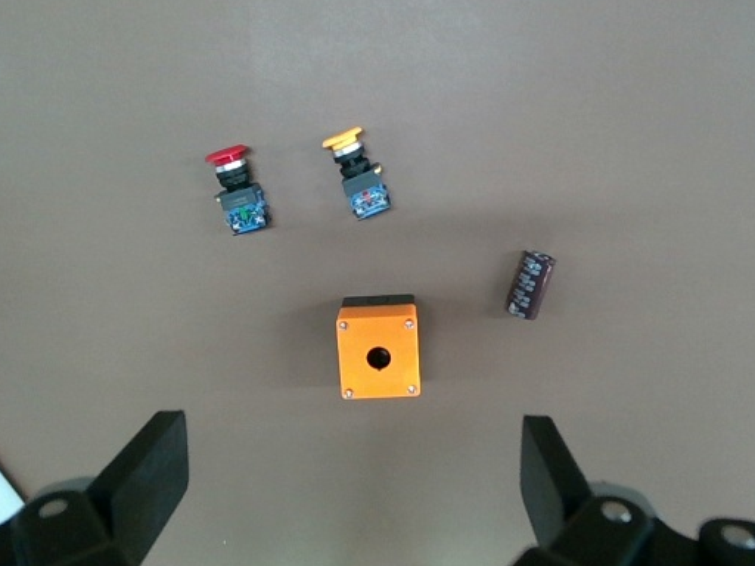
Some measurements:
The lateral move that lines the hand up with the red-capped button at (224,156) is fourteen centimetres left.
Distance from the claw tips to the orange box at (375,326) is estimated at thirty-four centimetres.
In the camera picture, the jaws need to travel toward the red-capped button at (224,156) by going up.
Along the tool axis, the red-capped button at (224,156) sits beyond the tool tip by thirty-six centimetres.
